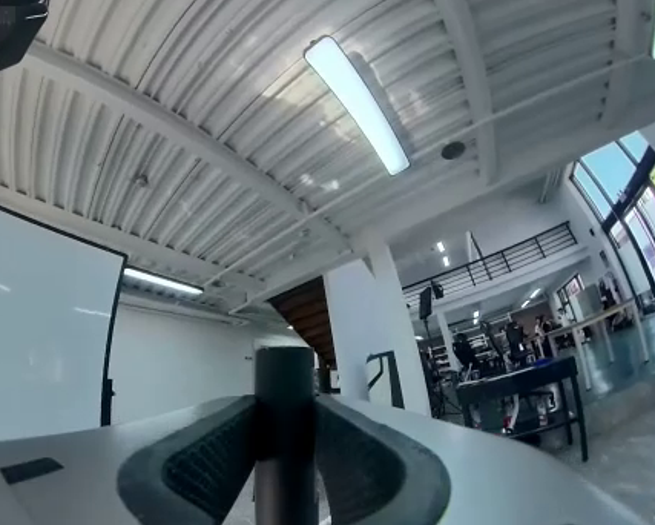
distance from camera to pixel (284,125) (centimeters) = 172
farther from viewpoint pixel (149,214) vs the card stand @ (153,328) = card stand not visible
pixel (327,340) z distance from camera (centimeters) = 470
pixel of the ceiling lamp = (355,103)
